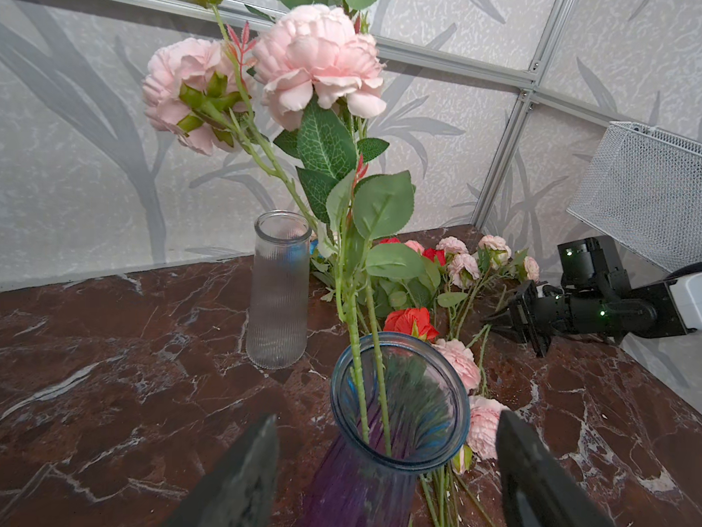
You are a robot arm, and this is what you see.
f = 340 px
The long stem at (379,357) lies roughly 17.8 cm from the fingertips.
The red bloom at (409,321) lies roughly 44.1 cm from the fingertips.
The pink bloom at (312,55) lies roughly 16.5 cm from the fingertips.
